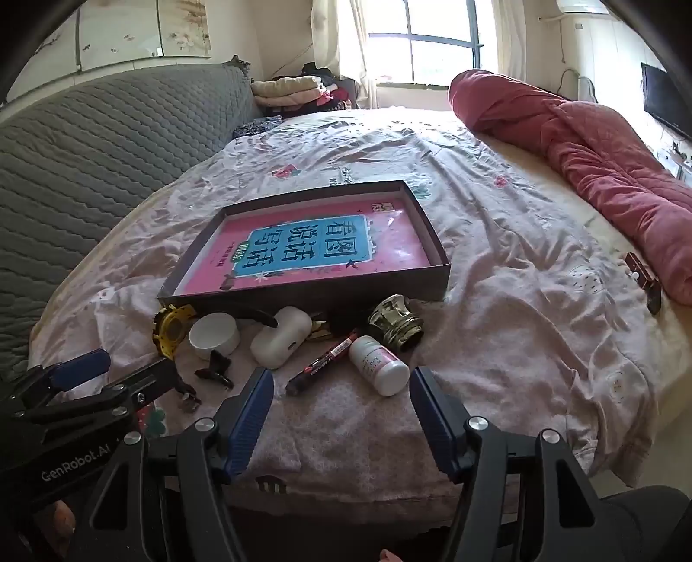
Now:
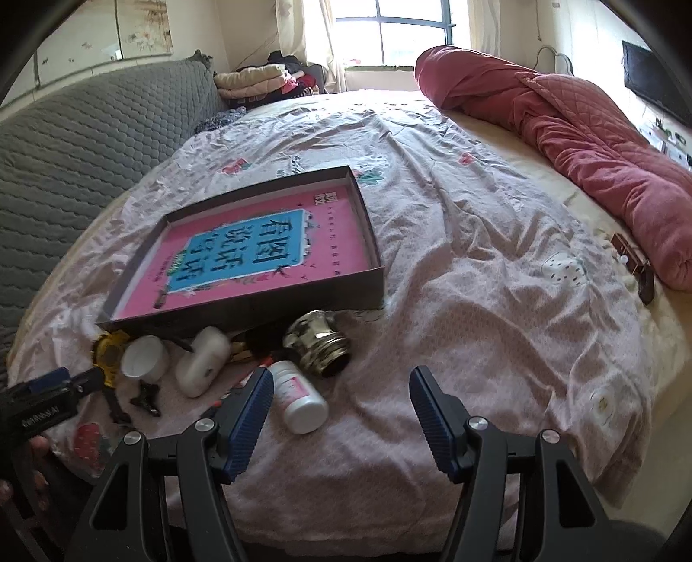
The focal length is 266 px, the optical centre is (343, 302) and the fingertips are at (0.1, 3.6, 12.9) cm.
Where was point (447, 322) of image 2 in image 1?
[497, 312]
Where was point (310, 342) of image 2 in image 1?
[393, 320]
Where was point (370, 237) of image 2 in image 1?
[432, 242]
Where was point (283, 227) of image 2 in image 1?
[348, 229]
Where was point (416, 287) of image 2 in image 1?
[470, 284]
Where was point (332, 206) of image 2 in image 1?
[390, 214]
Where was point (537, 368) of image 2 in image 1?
[564, 354]
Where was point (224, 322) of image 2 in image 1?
[299, 304]
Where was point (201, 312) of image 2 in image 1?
[273, 295]
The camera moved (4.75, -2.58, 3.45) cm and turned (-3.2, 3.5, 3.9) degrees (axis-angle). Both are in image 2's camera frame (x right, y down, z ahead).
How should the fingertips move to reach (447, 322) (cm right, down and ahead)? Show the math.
Match in image 1: (497, 312)
Lens distortion: significant, but it mostly cancels in the depth
Without the rotation = (497, 312) rotated by (3.2, -3.5, -3.9) degrees = (476, 287)
Disparity in y = 287 - 322 = -35 px
Pixels from centre = 287 - 302 = -15 px
Depth = (focal length * move down - pixels from centre * move ahead) / disparity = (266 * (-2.58) - (-15) * 3.45) / (-35) = (-686.28 - (-51.75)) / (-35) = -634.53 / (-35) = 18.1 cm
Right of the camera: about 7.5 cm
Down from the camera: about 1.4 cm
From the fingertips = (right, down, depth) - fingertips = (7.5, 1.4, 18.1) - (0.1, 3.6, 12.9) = (7.4, -2.2, 5.2) cm
Between the fingers? no
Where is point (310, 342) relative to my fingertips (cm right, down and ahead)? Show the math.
Match in image 1: (393, 320)
Lens distortion: small
Without the rotation = (393, 320) rotated by (3.2, -3.5, -3.9) degrees = (377, 302)
Disparity in x = 377 - 310 = 67 px
Pixels from centre = 377 - 343 = 34 px
Depth = (focal length * move right - pixels from centre * move ahead) / disparity = (266 * 4.75 - 34 * 3.45) / 67 = (1263.5 - 117.3) / 67 = 1146.2 / 67 = 17.1 cm
Right of the camera = (x - centre x) * depth / focal length = (310 - 343) * 17.1 / 266 = -2.1 cm
Down from the camera = (y - centre y) * depth / focal length = (342 - 302) * 17.1 / 266 = 2.6 cm
From the fingertips = (right, down, depth) - fingertips = (-2.1, 2.6, 17.1) - (0.1, 3.6, 12.9) = (-2.2, -1.0, 4.2) cm
Between the fingers? no
